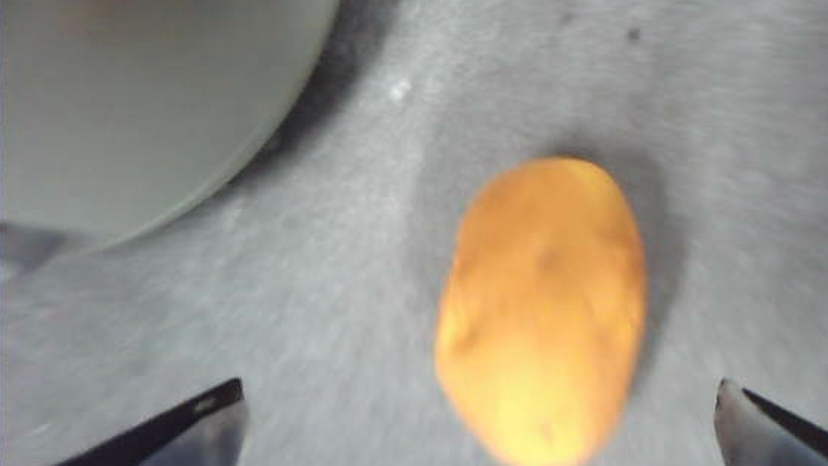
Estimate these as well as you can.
**How wide is the potato, for grasping purposes? Answer in a sentence.**
To grasp the potato, the gripper must open about 6 cm.

**depth from camera for the potato
Answer in a sentence.**
As far as I can tell, the potato is 18 cm from the camera.

**Estimate the physical length of the potato from the picture. Answer in a sentence.**
At full length, the potato measures close to 9 cm.

